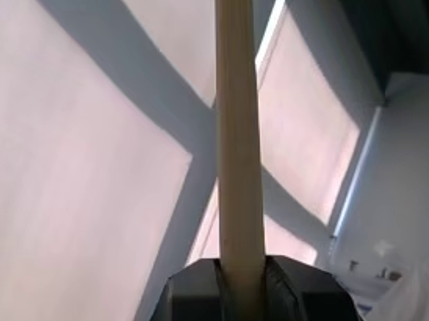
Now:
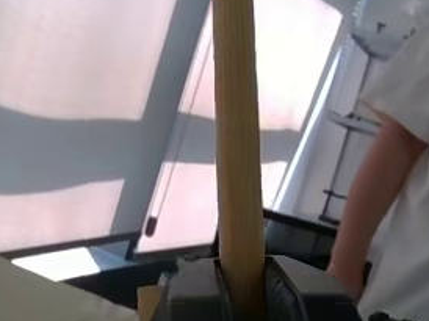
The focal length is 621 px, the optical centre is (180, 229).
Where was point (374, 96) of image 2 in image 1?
out of view
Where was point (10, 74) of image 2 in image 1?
out of view
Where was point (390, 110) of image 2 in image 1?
out of view
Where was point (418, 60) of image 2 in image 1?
[390, 320]
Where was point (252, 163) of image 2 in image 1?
moved
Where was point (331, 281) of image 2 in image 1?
on the gripper
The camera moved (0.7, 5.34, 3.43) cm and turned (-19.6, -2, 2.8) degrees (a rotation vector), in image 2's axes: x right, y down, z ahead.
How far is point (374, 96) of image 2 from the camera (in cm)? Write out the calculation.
Same point in image 1: out of view, so can't triangulate
Depth by eye ≈ 103.8 cm
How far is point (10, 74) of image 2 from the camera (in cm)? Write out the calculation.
Same point in image 1: out of view, so can't triangulate
Depth by eye ≈ 128.9 cm
